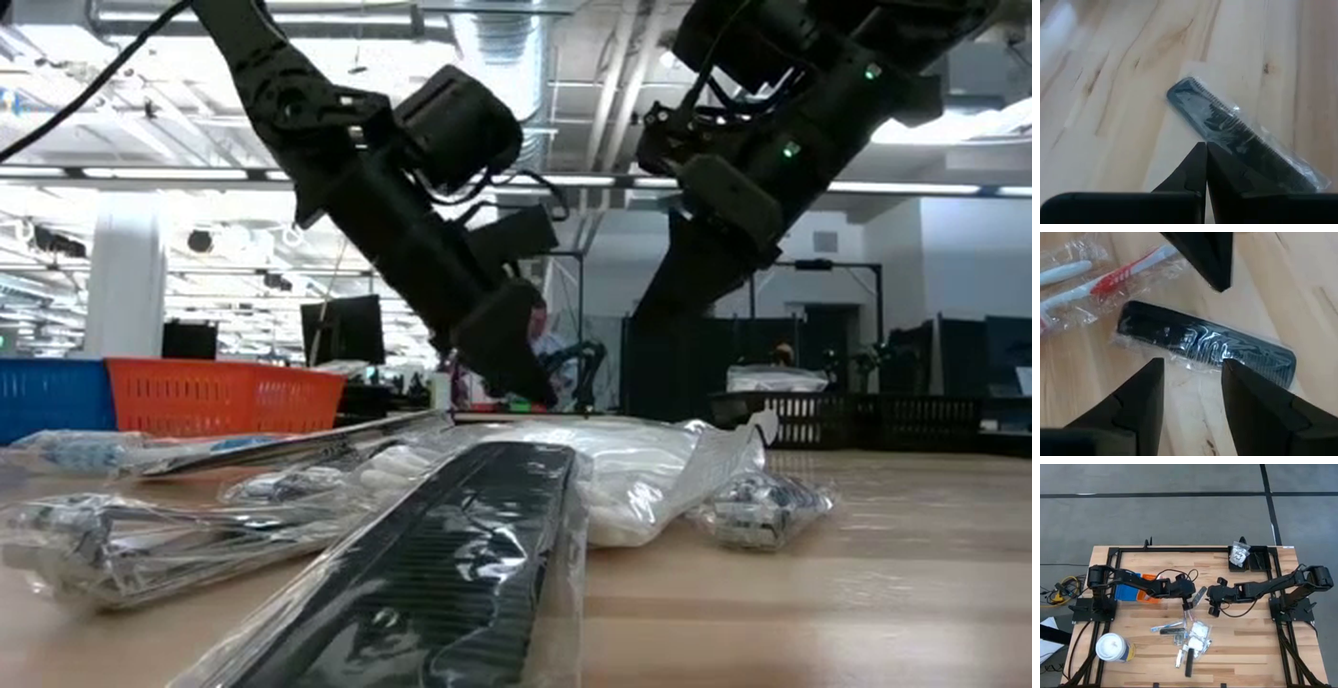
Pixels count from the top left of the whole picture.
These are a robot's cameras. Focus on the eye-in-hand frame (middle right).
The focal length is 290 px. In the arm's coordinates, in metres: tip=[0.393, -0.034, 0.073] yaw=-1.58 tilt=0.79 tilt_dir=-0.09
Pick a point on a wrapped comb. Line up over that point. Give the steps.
Wrapped comb: pixel (1205, 348)
Going straight down, the gripper lands at: (1171, 405)
Offset right in the image ≈ 0.024 m
Offset up in the image ≈ 0.039 m
Image right, in the arm's axes = (cos(yaw), sin(yaw)) = (cos(-1.58), sin(-1.58)) = (-0.009, -1.000)
Image up, in the arm's axes = (-sin(yaw), cos(yaw)) = (1.000, -0.009)
Move = offset right × image right + offset up × image up = 0.024 × (-0.009, -1.000) + 0.039 × (1.000, -0.009) = (0.039, -0.024) m
New position = tip + move = (0.393, -0.034) + (0.039, -0.024) = (0.432, -0.058) m
Distance to move = √(0.039² + (-0.024)²) = 0.046 m
Lined up to begin with (within 0.02 m)? 0.046 ≥ 0.02, so no
